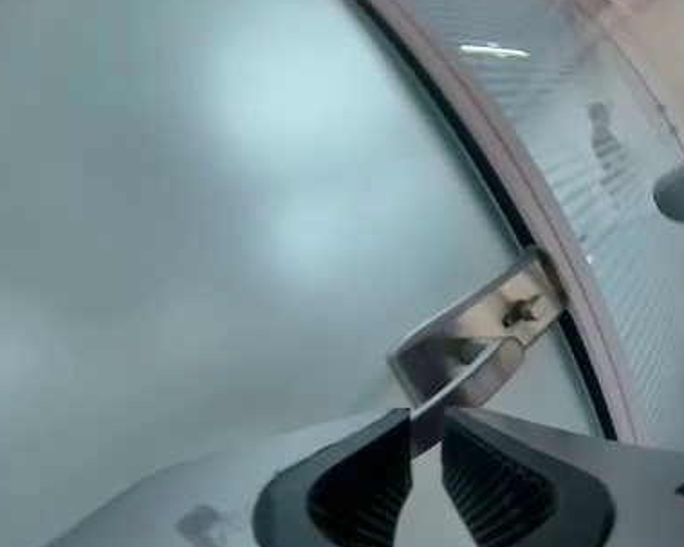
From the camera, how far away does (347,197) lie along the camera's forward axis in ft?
0.738

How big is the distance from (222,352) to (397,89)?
0.297m

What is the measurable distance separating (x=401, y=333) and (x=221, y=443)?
154 mm

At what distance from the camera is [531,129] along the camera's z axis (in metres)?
0.274

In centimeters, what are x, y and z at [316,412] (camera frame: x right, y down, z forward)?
(-2.1, 9.9, 18.7)

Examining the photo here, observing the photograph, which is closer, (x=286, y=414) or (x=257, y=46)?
(x=286, y=414)

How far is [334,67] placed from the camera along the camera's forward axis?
9.94 inches

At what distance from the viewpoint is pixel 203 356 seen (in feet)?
0.605

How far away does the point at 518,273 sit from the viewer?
219mm

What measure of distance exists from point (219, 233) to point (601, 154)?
0.565 meters

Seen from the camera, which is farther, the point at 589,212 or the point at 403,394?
the point at 589,212

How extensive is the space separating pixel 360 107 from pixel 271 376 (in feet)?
0.814

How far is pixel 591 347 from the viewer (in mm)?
210

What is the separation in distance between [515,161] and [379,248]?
0.178m

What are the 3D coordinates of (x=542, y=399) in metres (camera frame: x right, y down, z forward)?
(0.196, 0.133, 0.211)

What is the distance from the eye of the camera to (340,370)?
19.6 centimetres

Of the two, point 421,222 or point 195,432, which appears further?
point 421,222

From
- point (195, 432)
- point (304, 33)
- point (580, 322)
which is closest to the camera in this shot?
point (195, 432)

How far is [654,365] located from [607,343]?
0.222 m

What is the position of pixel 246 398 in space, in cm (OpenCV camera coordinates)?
(-6.9, 8.4, 18.3)

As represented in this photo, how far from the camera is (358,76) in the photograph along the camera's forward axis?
0.837 ft

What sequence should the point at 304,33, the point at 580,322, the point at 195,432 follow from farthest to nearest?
the point at 304,33, the point at 580,322, the point at 195,432

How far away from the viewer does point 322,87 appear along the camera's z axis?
244 millimetres
